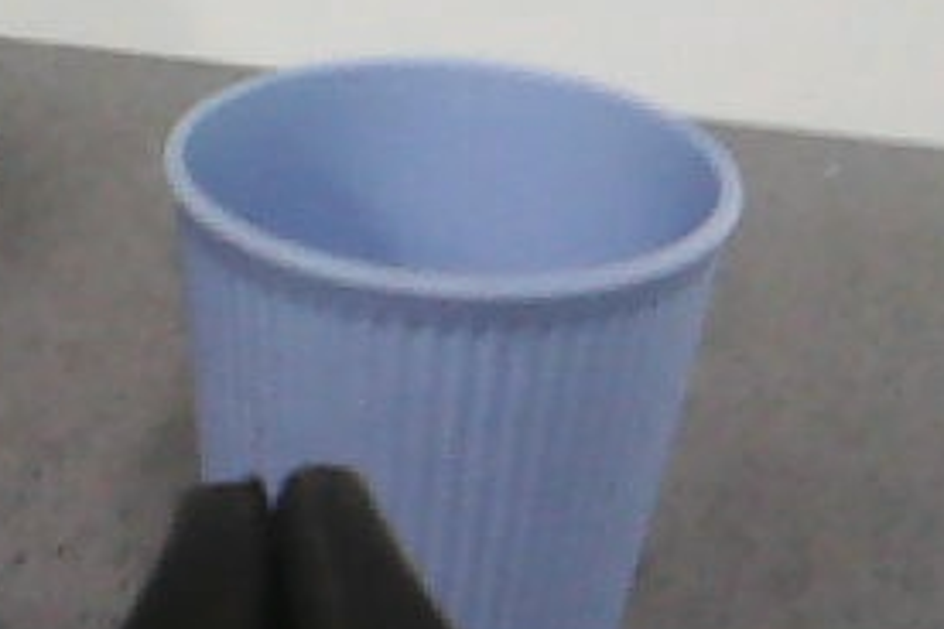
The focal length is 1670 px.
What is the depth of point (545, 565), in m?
0.229
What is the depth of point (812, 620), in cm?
31.9
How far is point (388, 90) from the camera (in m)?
0.279
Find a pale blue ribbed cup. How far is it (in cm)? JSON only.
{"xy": [494, 377], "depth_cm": 21.3}
